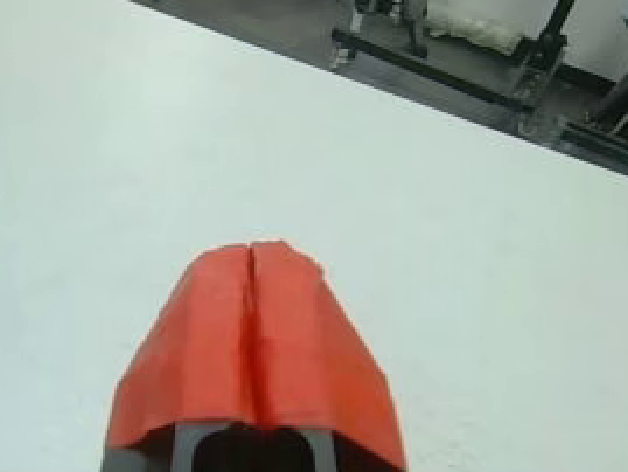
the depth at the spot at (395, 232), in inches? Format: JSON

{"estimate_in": 17.5}

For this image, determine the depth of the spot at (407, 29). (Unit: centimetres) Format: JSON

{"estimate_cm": 338.3}

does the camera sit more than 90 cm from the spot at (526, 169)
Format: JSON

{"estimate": false}

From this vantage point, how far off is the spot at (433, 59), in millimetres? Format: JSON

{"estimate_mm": 3281}

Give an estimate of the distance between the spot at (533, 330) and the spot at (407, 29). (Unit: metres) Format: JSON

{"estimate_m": 3.161}

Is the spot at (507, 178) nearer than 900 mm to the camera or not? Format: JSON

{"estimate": true}

